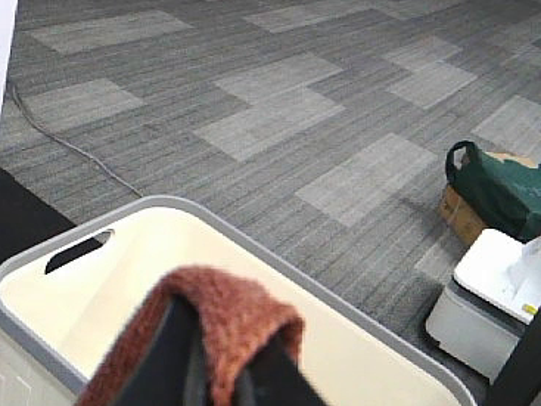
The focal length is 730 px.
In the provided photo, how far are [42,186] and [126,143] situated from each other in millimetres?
454

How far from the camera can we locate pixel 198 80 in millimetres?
3333

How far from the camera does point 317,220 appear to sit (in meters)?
2.631

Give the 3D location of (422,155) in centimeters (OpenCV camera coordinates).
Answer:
(68.2, -21.6, 335.8)

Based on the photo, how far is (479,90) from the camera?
4342 mm

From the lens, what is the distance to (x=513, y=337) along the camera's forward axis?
210.4 centimetres

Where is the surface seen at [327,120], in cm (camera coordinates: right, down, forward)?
(26.5, -38.2, 337.5)

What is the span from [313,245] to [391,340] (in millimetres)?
1826

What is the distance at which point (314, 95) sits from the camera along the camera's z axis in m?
3.577

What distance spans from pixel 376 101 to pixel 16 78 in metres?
1.810

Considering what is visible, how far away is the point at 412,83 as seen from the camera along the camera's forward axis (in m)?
4.113

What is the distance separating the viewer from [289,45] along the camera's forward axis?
4.077m

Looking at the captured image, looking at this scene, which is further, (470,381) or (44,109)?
(44,109)

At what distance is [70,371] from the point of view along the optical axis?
0.523m

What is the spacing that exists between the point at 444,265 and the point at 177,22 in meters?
2.052

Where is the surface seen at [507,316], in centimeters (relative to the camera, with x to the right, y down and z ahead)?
(65.2, 31.0, 211.7)

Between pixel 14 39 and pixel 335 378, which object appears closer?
pixel 335 378

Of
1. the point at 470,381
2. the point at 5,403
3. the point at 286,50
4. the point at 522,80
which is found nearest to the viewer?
the point at 5,403

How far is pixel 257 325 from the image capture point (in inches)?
4.06

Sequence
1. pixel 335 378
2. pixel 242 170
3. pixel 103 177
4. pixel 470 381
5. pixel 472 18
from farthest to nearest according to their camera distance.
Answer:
pixel 472 18
pixel 242 170
pixel 103 177
pixel 470 381
pixel 335 378

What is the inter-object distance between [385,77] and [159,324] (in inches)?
160.73

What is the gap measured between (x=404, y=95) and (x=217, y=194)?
67.61 inches

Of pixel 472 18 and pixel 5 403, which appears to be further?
pixel 472 18
